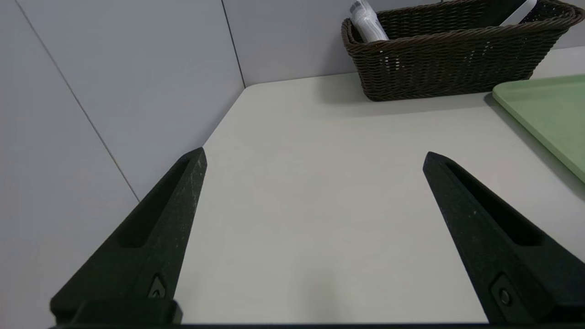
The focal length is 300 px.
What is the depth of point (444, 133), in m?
0.370
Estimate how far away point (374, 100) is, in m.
0.478
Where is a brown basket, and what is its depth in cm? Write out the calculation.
Pixel: (452, 64)
Endpoints: (346, 50), (549, 50)
Span in the image = 549 - 346 = 203 px
Actual span ≈ 26.9 cm
Depth = focal length · actual span / span in the image = 300 · 26.9 / 203 = 39.8 cm
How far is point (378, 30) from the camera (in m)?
0.485
